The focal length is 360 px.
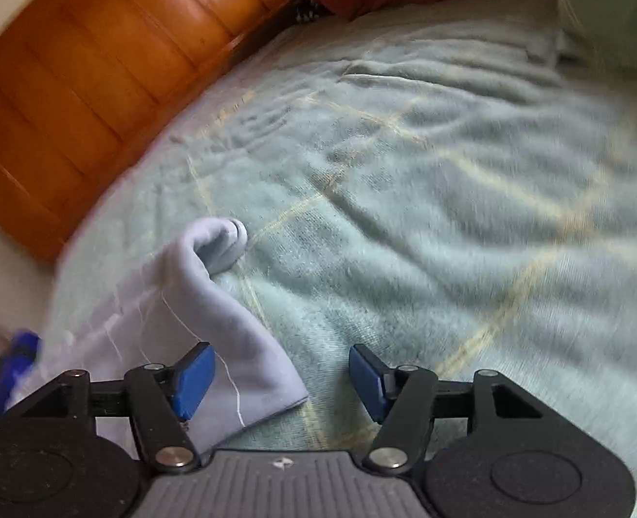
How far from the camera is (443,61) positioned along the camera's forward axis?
0.28m

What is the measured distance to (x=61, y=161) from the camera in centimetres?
68.0

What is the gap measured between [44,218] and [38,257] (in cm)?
10.6

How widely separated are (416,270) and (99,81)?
851mm

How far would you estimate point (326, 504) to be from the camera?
0.05m

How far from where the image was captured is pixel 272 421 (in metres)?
0.15

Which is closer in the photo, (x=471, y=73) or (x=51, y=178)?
(x=471, y=73)

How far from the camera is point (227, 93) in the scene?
65.5cm

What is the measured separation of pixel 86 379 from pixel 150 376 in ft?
0.06

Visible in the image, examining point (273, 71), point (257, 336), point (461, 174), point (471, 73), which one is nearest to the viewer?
point (257, 336)

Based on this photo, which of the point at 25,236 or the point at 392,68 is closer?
the point at 392,68

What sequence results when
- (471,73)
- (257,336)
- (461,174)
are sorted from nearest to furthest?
(257,336) → (461,174) → (471,73)

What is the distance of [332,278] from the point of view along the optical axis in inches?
7.61

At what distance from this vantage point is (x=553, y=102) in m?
0.18

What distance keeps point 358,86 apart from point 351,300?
0.25 m

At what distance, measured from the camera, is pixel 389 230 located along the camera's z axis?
19.4 centimetres

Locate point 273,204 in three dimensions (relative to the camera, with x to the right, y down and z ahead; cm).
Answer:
(-3.4, -4.1, 27.1)

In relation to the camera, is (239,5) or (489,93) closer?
(489,93)

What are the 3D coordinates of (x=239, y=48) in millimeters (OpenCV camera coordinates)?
(-185, -526, 782)

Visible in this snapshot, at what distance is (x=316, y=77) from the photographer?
1.382 ft

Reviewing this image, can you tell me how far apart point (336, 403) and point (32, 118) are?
911 mm

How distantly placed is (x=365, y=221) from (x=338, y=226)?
18mm

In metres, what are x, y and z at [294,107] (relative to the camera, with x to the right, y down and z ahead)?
(-0.024, -0.172, 0.386)
